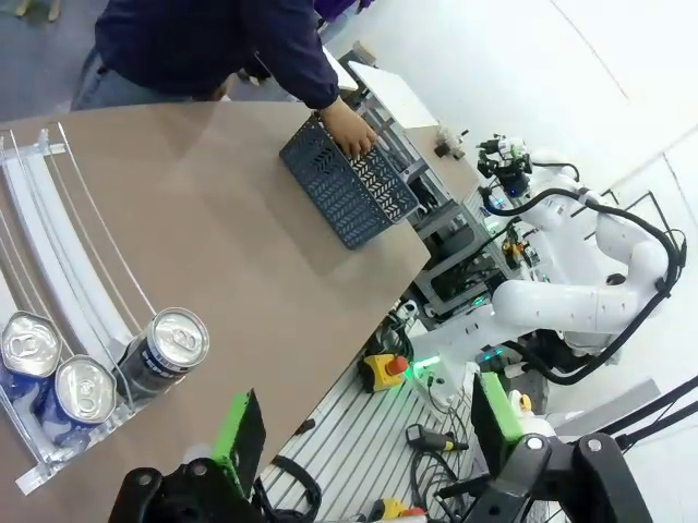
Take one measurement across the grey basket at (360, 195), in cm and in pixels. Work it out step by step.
Real size: about 28.6 cm
Edge pixels: (306, 121), (385, 228)
Apparent size = sqrt((385 - 306)^2 + (228 - 121)^2) = 133 px
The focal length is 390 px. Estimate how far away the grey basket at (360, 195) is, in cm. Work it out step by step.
Depth = focal length * real size / apparent size = 390 * 28.6 / 133 = 83.9 cm
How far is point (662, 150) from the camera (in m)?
3.035
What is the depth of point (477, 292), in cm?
298.8
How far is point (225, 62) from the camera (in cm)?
69.6
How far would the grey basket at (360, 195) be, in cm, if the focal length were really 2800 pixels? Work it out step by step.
Depth = focal length * real size / apparent size = 2800 * 28.6 / 133 = 602.1 cm
